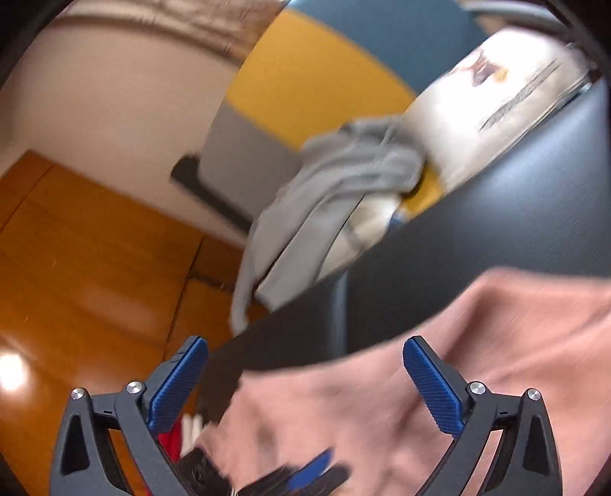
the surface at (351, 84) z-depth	19 inches
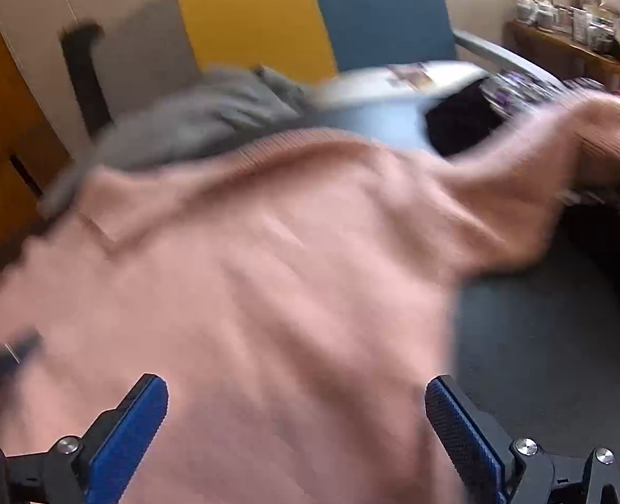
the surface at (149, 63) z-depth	32 inches
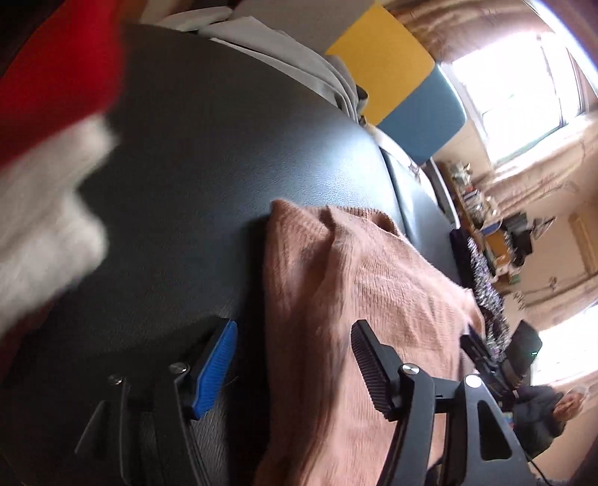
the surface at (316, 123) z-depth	11 inches
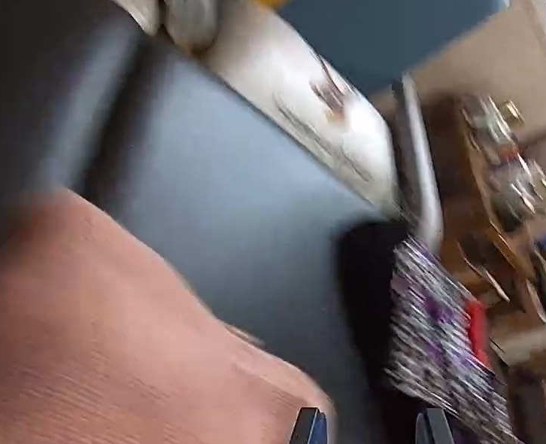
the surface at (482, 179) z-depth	54 inches
